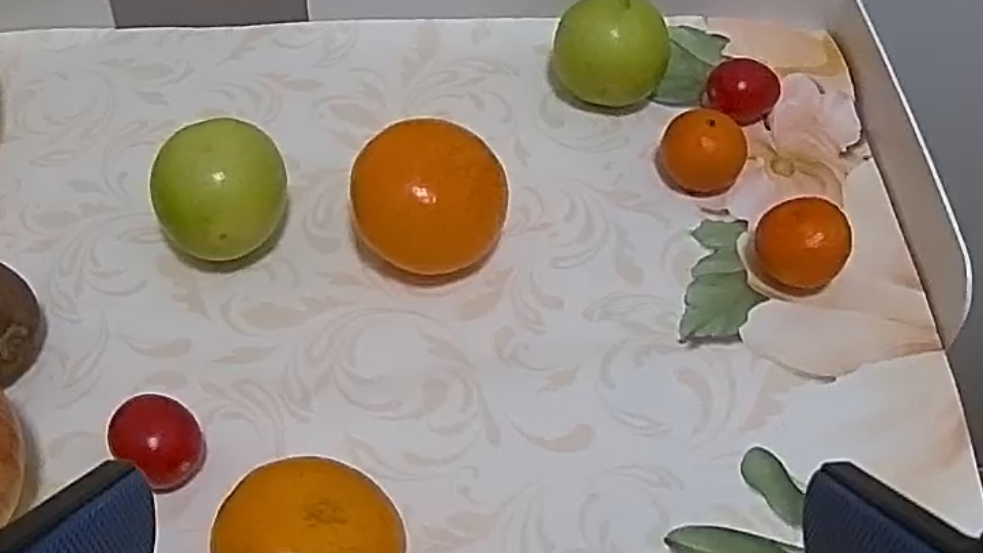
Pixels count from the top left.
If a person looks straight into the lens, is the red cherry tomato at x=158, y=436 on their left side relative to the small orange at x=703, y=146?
no
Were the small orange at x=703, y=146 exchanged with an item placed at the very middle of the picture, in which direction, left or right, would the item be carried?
right
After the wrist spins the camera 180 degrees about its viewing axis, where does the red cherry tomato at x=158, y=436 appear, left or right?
right
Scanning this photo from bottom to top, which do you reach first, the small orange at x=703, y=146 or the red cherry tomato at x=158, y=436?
the red cherry tomato
